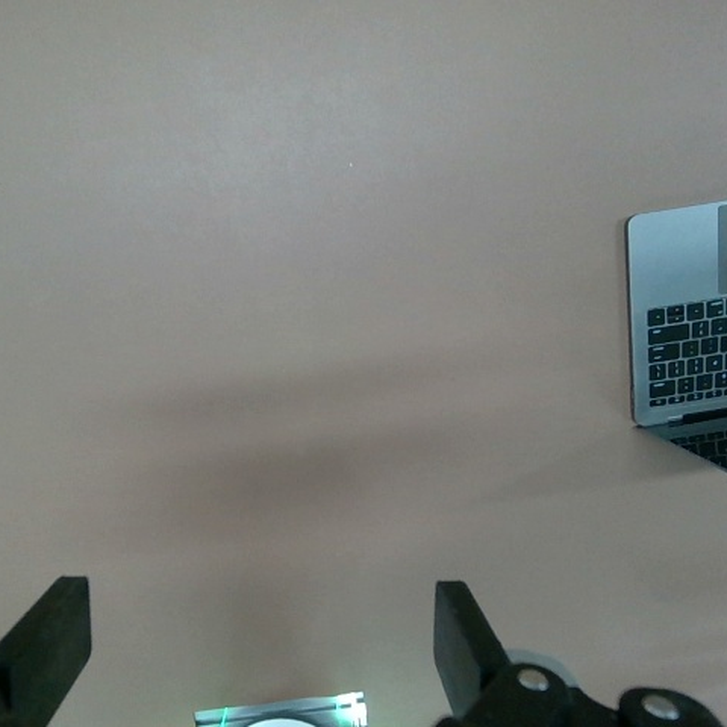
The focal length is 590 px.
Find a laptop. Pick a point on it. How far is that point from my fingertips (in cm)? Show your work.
Where the fingertips would meet: pixel (264, 592), depth ≈ 16.4 cm
Laptop: pixel (702, 261), depth ≈ 55.5 cm
Ahead = object depth - fingertip depth = 55.5 - 16.4 = 39.1 cm
Right of the fingertips ≈ 39.3 cm
Down from the fingertips ≈ -16.6 cm
Straight-line distance = sqrt(ahead^2 + right^2 + down^2) = sqrt(39.1^2 + 39.3^2 + (-16.6)^2) = 57.9 cm
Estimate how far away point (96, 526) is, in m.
0.612
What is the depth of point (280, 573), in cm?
62.6
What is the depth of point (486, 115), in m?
0.531
